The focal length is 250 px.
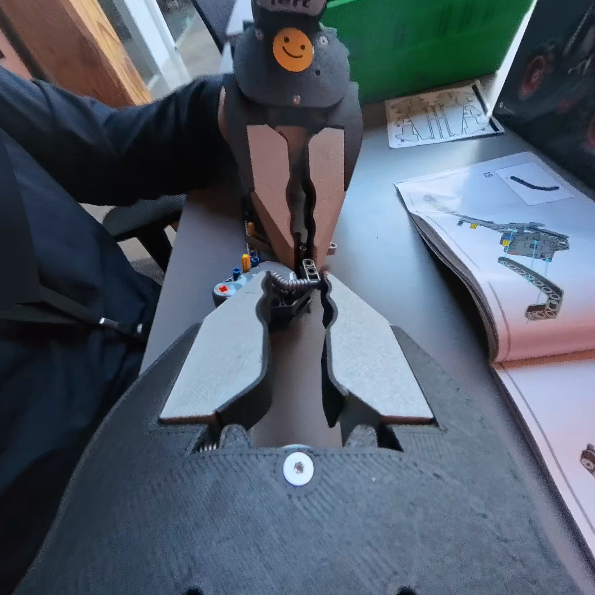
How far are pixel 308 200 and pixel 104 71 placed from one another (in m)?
0.988

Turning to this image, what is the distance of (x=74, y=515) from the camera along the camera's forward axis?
46 mm

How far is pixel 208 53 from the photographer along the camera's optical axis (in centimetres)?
345.4

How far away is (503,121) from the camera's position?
26.1 centimetres

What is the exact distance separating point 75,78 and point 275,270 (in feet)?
3.458

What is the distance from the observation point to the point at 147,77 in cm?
337.5

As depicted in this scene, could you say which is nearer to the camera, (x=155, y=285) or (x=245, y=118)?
(x=245, y=118)

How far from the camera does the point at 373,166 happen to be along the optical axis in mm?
271

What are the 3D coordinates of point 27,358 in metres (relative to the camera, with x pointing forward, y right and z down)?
(0.198, -0.214, 0.048)

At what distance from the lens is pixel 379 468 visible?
0.050 metres

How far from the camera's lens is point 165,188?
31.5cm

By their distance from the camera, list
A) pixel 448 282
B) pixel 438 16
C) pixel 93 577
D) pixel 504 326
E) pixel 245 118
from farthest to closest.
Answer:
pixel 438 16 → pixel 448 282 → pixel 245 118 → pixel 504 326 → pixel 93 577

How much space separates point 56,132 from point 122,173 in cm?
6.3

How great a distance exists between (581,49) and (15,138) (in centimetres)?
50.2

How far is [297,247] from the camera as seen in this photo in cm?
16.9

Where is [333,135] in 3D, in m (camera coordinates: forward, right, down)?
(0.165, 0.024, -0.107)

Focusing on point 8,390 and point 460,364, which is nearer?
point 460,364
